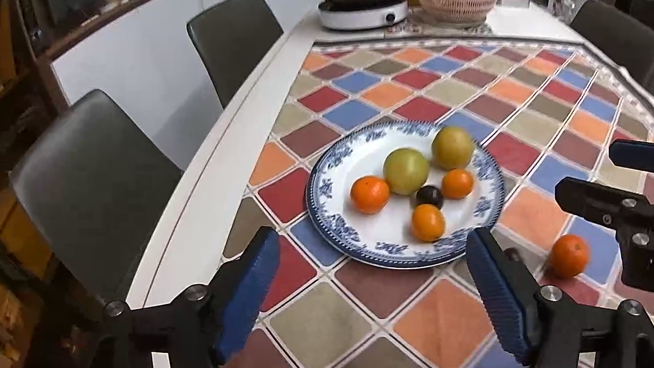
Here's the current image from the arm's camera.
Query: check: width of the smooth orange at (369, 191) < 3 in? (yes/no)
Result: Yes
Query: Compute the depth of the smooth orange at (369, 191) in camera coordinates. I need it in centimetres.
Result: 30.5 cm
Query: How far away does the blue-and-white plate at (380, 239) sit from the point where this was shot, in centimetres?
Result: 29.0 cm
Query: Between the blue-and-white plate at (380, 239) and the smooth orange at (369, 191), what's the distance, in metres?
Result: 0.048 m
